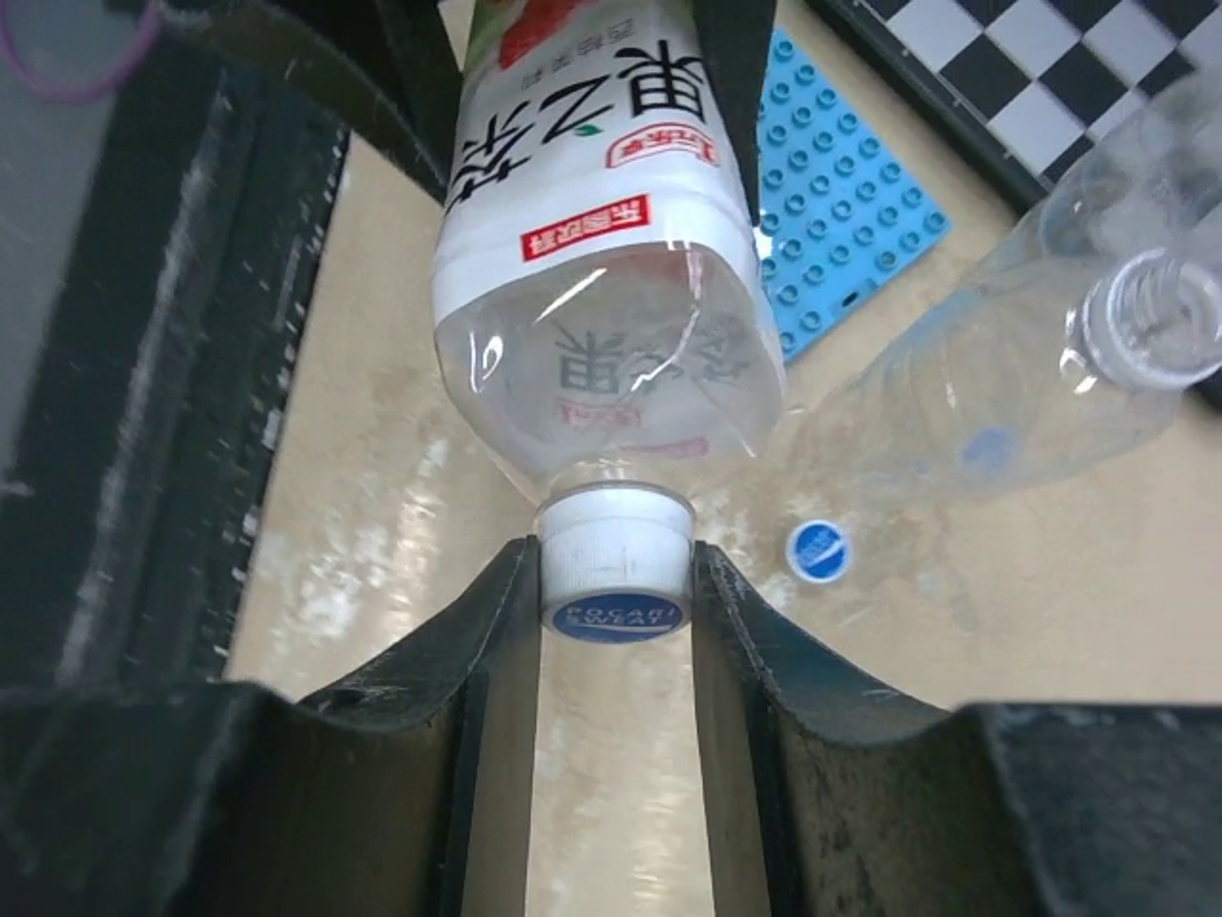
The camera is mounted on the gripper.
Using the small blue cap located at column 816, row 549 as the baseline, is the labelled bottle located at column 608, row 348 farther from the camera or closer to it?
A: closer B: farther
-> A
Does the small blue cap located at column 816, row 549 measure under 0.5 inches across?
A: Yes B: No
-> B
Moving the labelled bottle horizontally to reach the small blue cap located at column 816, row 549: right or left?
A: left B: right
-> B
To get to the labelled bottle, does the small blue cap located at column 816, row 549 need to travel up or down in the frame?
A: up B: down
-> A
